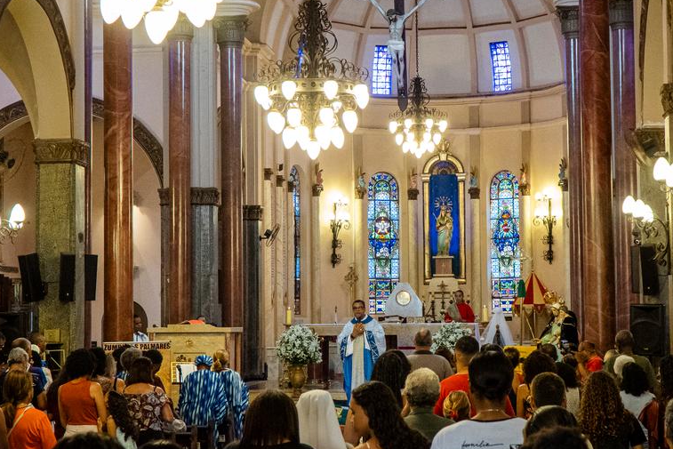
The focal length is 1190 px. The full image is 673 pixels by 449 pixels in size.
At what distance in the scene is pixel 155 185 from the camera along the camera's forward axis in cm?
2679

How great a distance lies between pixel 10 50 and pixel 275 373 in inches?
419

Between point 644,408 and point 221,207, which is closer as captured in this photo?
point 644,408

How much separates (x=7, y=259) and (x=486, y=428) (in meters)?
21.7

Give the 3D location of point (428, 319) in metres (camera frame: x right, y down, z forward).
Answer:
(2.01, 2.07, 25.98)

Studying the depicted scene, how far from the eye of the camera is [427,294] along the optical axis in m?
32.1

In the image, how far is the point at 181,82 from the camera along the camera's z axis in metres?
21.3

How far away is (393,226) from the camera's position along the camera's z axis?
33212mm

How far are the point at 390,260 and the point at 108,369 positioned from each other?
967 inches

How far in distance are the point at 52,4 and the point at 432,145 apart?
1114 cm

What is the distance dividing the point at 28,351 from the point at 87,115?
231 inches

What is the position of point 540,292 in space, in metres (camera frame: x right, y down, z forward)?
(4.26, 1.43, 24.87)

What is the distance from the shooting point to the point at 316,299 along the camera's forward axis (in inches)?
1240

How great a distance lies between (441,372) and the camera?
33.1 ft

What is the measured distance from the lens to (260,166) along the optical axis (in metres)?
26.4

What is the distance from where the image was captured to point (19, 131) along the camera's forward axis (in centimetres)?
2532

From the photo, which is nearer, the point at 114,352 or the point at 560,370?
the point at 560,370

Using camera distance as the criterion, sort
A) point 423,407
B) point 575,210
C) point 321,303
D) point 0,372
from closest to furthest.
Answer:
point 423,407 < point 0,372 < point 575,210 < point 321,303

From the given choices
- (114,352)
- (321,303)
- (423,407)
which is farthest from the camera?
(321,303)

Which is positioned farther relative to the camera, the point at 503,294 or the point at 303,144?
the point at 503,294

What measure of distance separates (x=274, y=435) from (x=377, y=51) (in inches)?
1150

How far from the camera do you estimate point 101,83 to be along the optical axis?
23.9 metres

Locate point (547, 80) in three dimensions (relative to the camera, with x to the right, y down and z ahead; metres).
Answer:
(5.63, -3.85, 31.68)
